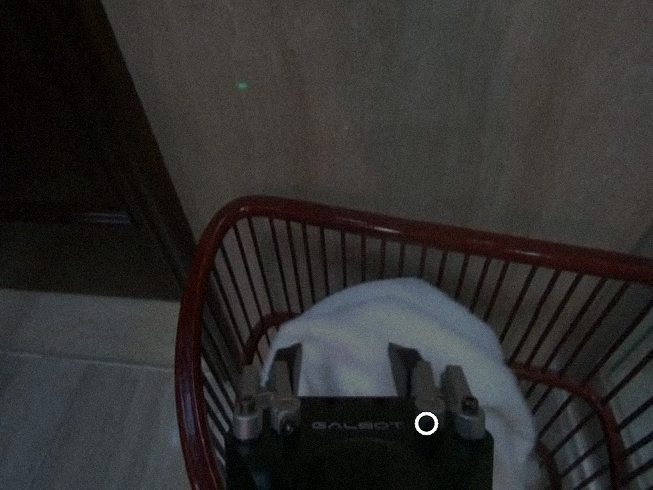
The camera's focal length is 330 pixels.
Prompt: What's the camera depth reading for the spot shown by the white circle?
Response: The depth is 13.4 centimetres.

